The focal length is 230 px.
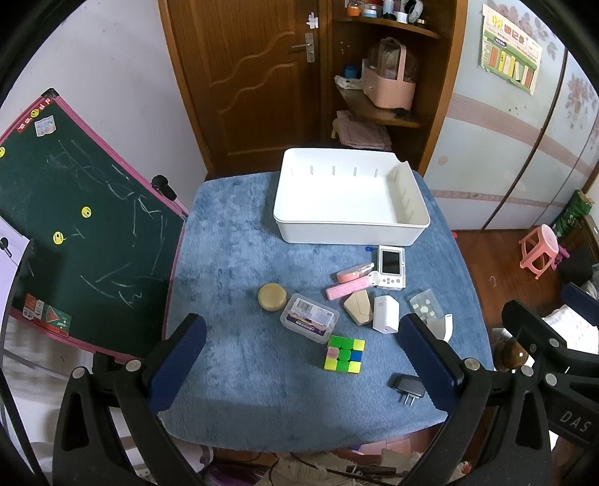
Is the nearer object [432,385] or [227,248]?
[432,385]

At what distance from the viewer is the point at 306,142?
1.359 metres

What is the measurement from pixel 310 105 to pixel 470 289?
48.46 inches

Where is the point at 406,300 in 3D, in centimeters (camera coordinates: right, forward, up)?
(19.7, 39.0, -9.3)

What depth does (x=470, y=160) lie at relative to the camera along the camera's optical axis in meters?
0.778

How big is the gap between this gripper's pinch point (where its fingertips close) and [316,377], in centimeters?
26.2

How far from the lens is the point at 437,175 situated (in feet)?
2.858

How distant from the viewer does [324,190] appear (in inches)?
21.60

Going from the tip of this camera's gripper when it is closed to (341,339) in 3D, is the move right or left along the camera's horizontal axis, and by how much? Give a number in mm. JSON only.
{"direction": "right", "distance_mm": 60}

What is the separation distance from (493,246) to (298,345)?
1.558 metres

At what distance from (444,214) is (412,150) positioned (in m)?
0.480

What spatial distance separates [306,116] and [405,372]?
4.405 feet

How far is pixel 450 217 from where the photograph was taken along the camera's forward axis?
1.128 m

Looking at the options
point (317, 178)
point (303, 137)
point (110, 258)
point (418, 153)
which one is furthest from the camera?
point (303, 137)

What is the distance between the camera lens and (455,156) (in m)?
0.773

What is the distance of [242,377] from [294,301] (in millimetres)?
158

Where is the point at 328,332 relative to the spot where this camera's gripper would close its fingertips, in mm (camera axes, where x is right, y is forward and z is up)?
(44, 210, -93)

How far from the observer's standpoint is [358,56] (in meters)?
0.860

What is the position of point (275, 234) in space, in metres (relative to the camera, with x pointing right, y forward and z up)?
(-0.053, 0.482, 0.033)

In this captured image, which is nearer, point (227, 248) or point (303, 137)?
point (227, 248)

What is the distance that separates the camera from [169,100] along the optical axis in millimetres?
855

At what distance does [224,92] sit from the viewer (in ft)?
3.379

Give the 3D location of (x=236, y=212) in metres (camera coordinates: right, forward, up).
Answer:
(-0.150, 0.521, 0.090)

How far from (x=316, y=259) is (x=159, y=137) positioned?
3.204 feet

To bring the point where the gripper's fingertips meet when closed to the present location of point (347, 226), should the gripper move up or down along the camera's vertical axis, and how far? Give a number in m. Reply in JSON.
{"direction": "up", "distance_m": 0.077}

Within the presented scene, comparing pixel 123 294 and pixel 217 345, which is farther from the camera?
pixel 123 294

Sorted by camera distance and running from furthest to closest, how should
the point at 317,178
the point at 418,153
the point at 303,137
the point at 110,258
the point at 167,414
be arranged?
the point at 303,137 → the point at 418,153 → the point at 317,178 → the point at 110,258 → the point at 167,414
